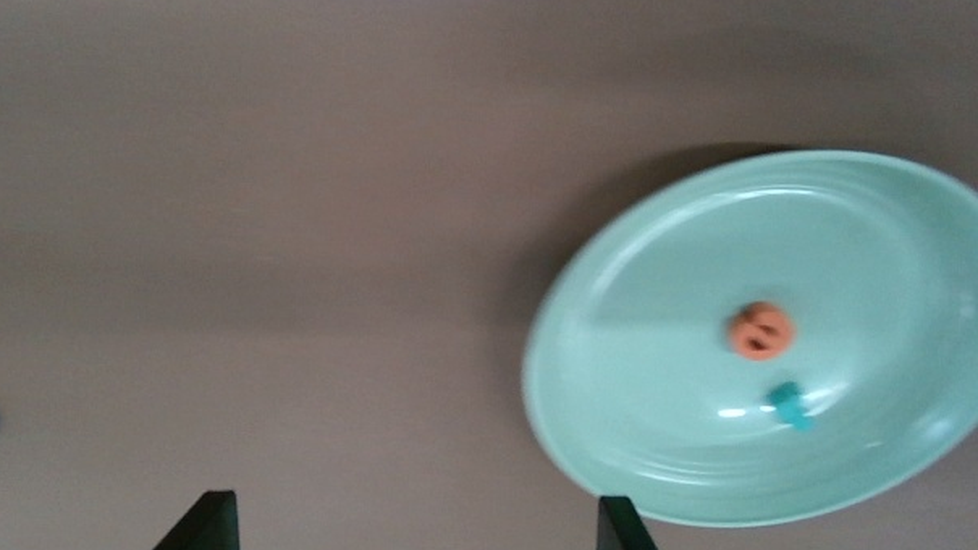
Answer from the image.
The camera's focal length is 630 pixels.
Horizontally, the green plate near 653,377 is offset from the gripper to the right.
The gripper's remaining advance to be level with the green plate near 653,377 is 0.13 m.
